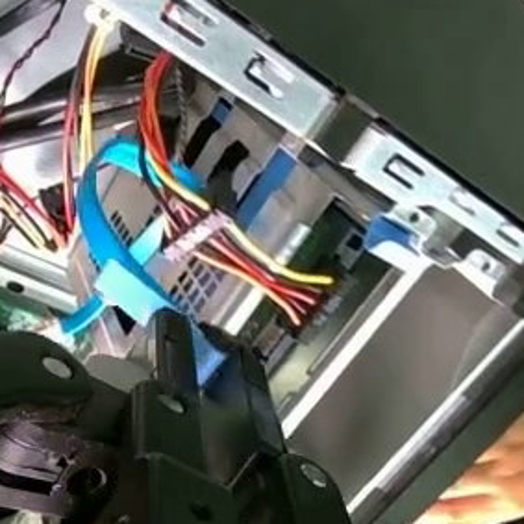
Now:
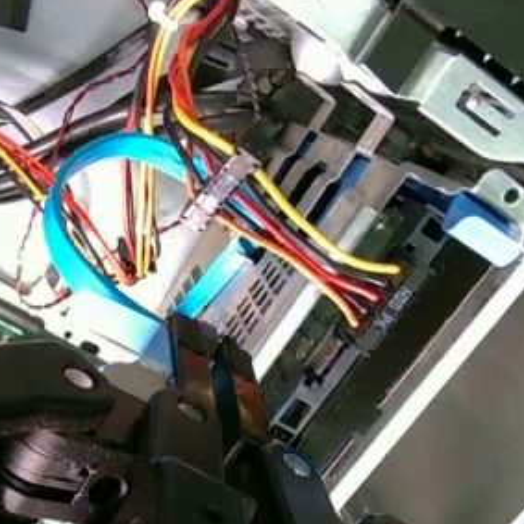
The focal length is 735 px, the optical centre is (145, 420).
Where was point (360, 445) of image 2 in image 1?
[293, 401]
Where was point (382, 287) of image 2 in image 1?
[318, 294]
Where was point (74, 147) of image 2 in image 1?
[10, 130]
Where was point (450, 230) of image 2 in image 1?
[371, 249]
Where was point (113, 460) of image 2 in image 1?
moved
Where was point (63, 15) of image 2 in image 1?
out of view
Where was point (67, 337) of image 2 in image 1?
out of view
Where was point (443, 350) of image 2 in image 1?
[357, 326]
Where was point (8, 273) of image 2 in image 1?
out of view
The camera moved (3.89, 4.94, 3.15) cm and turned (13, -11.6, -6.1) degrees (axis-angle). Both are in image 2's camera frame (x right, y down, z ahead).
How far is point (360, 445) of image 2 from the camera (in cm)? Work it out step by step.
Same point in image 1: (293, 401)
Lens distortion: small
With the camera's turn undone = (293, 401) rotated by (-13, 11.6, 6.1) degrees = (455, 600)
Disparity in y = 600 - 445 = 155 px
Pixels from centre = 600 - 420 = 180 px
Depth = (focal length * move down - pixels from centre * move ahead) / disparity = (735 * 4.94 - 180 * 3.15) / 155 = (3630.9 - 567) / 155 = 3063.9 / 155 = 19.8 cm
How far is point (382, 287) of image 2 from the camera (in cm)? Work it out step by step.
Same point in image 1: (318, 294)
Lens distortion: small
With the camera's turn undone = (318, 294) rotated by (-13, 11.6, 6.1) degrees = (487, 488)
Disparity in y = 488 - 287 = 201 px
Pixels from centre = 488 - 420 = 68 px
Depth = (focal length * move down - pixels from centre * move ahead) / disparity = (735 * 4.94 - 68 * 3.15) / 201 = (3630.9 - 214.2) / 201 = 3416.7 / 201 = 17.0 cm
